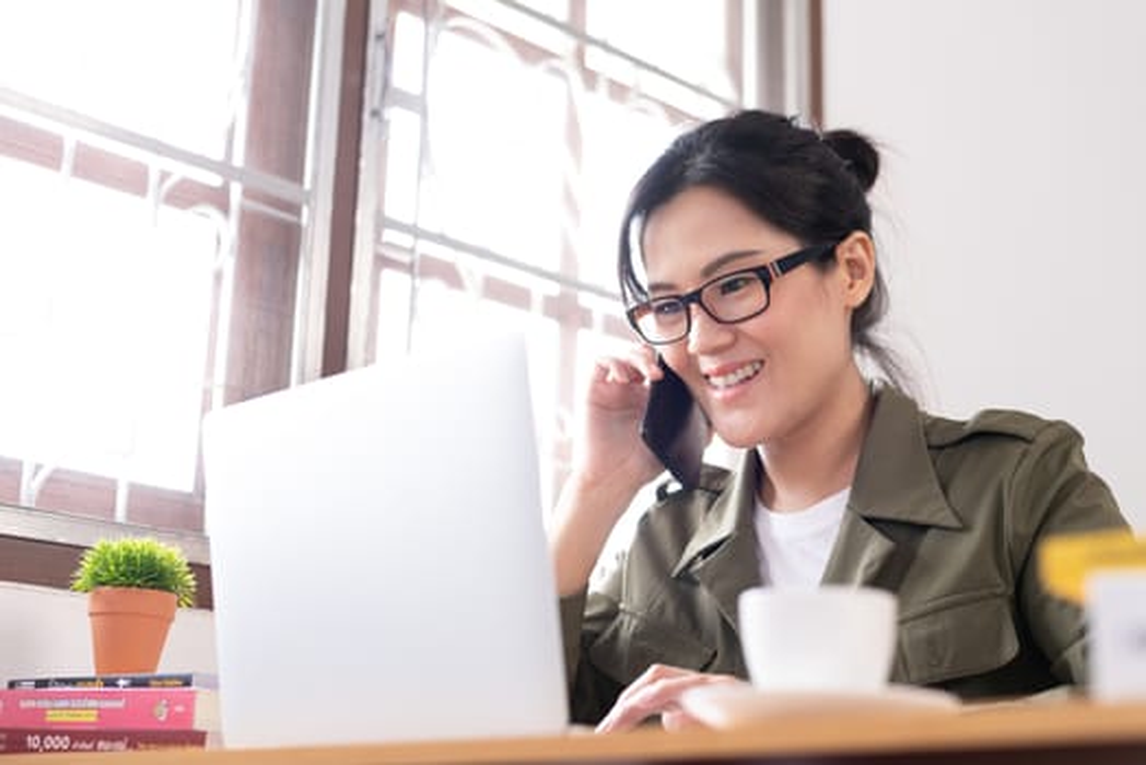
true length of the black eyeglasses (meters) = 0.18
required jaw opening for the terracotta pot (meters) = 0.07
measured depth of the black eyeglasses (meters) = 1.86
